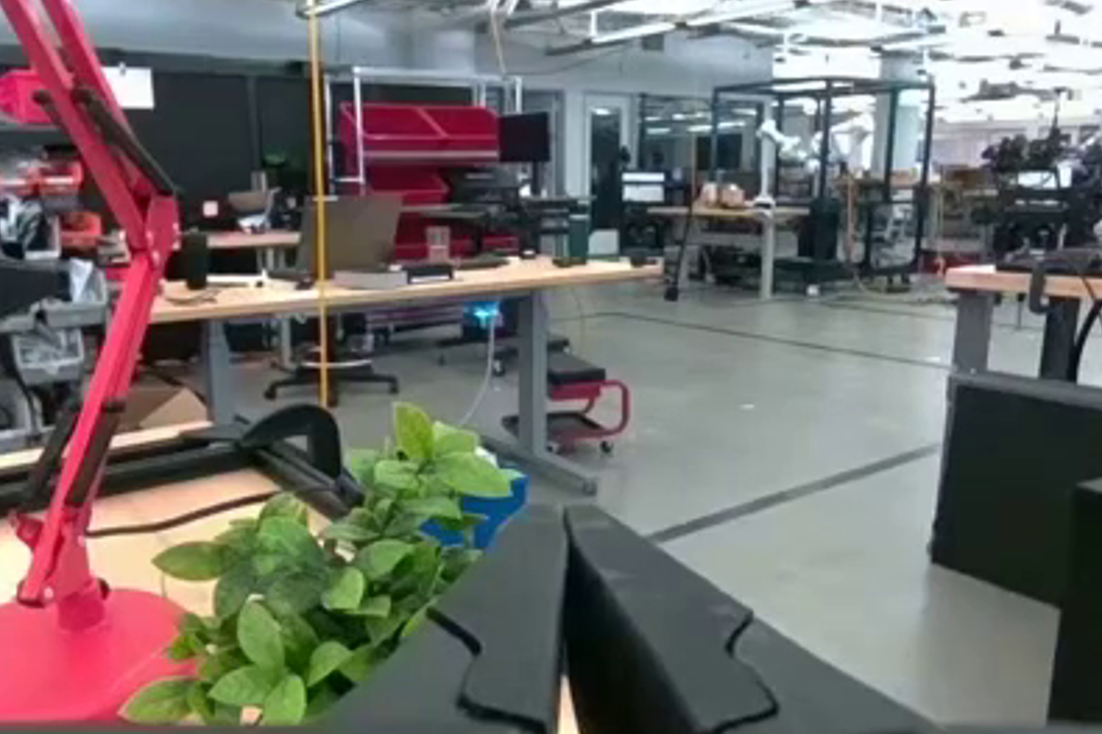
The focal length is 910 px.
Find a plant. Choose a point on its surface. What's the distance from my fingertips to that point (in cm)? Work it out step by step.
Where the fingertips would meet: at (555, 538), depth ~ 10.9 cm
Plant: at (325, 598), depth ~ 28.8 cm
Ahead = object depth - fingertip depth = 28.8 - 10.9 = 17.9 cm
Right of the fingertips ~ -5.6 cm
Down from the fingertips ~ 5.0 cm
Straight-line distance = sqrt(ahead**2 + right**2 + down**2) = sqrt(17.9**2 + (-5.6)**2 + 5.0**2) = 19.4 cm
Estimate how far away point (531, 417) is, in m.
3.133
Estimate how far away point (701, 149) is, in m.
5.478
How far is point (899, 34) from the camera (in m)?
5.171
